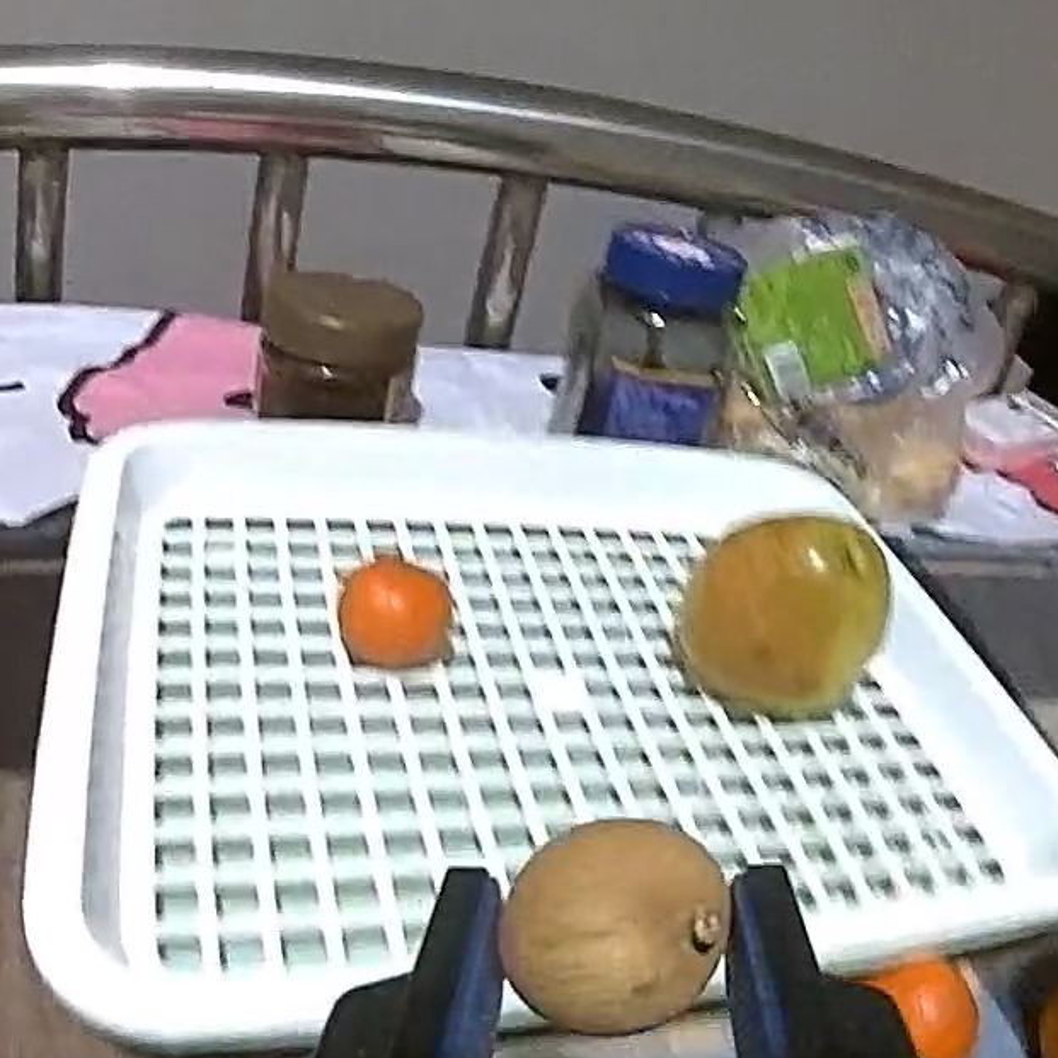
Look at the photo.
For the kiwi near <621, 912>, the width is 0.025 m.
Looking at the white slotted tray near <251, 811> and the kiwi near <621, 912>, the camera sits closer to the kiwi.
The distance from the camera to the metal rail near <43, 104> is 0.457 m.
